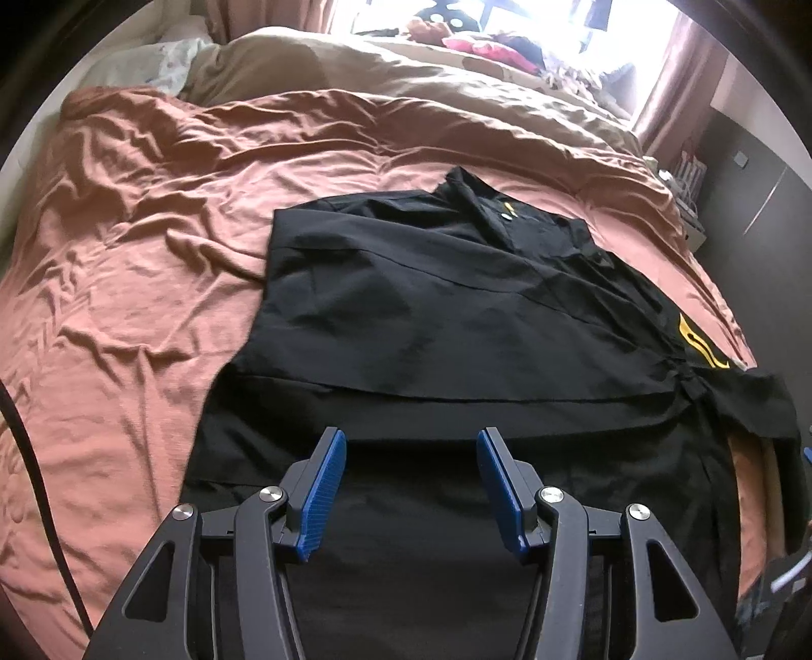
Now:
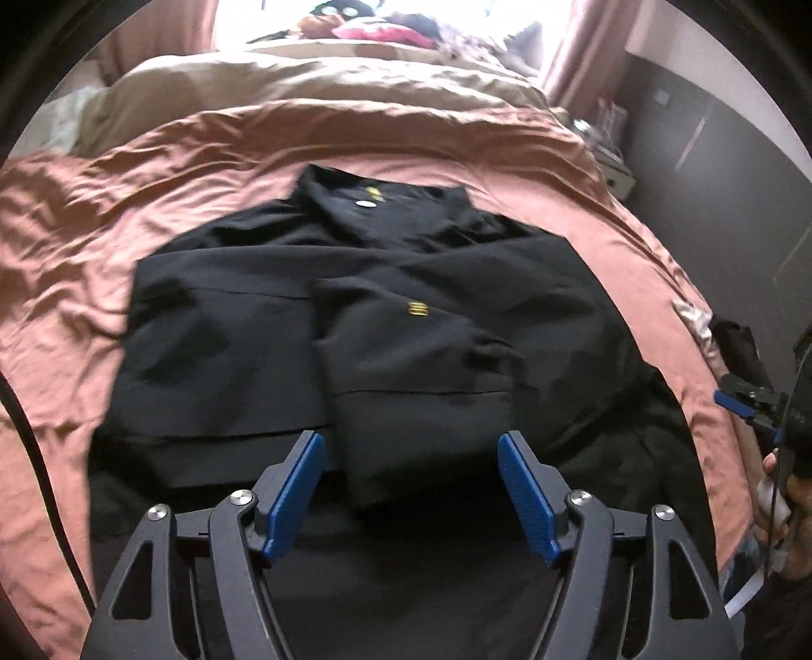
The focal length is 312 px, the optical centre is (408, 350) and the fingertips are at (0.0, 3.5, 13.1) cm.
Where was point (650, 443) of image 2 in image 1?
[709, 470]
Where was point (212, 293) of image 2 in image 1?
[382, 259]
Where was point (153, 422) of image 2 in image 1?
[313, 368]
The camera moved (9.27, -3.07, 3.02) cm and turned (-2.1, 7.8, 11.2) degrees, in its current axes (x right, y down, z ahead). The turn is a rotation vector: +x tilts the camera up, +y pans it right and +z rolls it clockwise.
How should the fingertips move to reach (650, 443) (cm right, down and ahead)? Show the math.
Match in image 1: (709, 470)
Lens distortion: large, but it has little effect on this depth
With the camera's turn undone = (709, 470) rotated by (2.1, -7.8, -11.2) degrees = (648, 395)
Shift in y = 395 - 443 = -48 px
Pixels from centre = 395 - 350 = 45 px
Depth = (focal length * move down - pixels from centre * move ahead) / shift = (312 * (-3.07) - 45 * 3.02) / (-48) = (-957.84 - 135.9) / (-48) = -1093.74 / (-48) = 22.8 cm
Right of the camera ~ 23.7 cm
Down from the camera ~ 9.2 cm
From the fingertips = (right, down, depth) - fingertips = (23.7, 9.2, 22.8) - (0.0, 3.5, 13.1) = (23.7, 5.7, 9.7) cm
Between the fingers? no
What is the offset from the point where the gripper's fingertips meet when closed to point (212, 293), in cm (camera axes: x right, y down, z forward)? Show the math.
Match in image 1: (382, 259)
Lens distortion: too large to triangulate
Estimated depth ~ 22.4 cm
Right of the camera ~ -16.6 cm
Down from the camera ~ -4.8 cm
From the fingertips = (right, down, depth) - fingertips = (-16.6, -4.8, 22.4) - (0.0, 3.5, 13.1) = (-16.6, -8.3, 9.3) cm
Between the fingers? no
